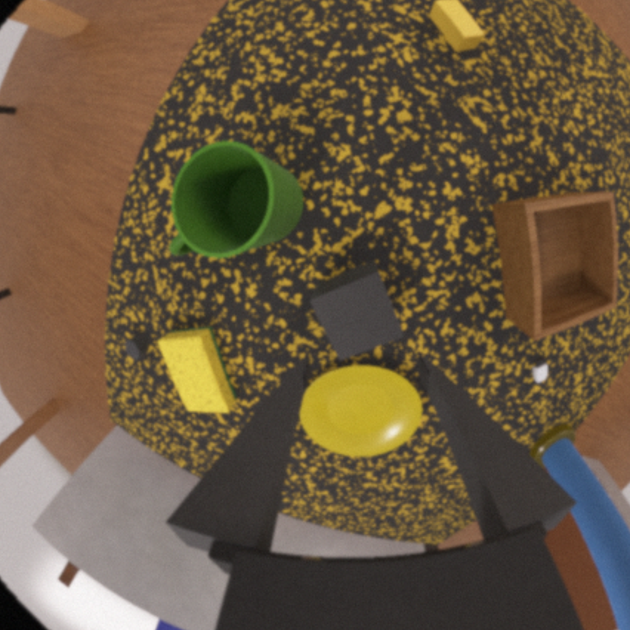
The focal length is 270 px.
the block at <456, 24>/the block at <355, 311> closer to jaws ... The block at <355, 311>.
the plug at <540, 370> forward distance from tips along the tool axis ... 0.11 m.
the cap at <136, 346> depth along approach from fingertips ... 0.11 m.
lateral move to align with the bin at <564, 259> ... Right by 0.24 m.
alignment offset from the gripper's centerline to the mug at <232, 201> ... Left by 0.12 m and up by 0.10 m.
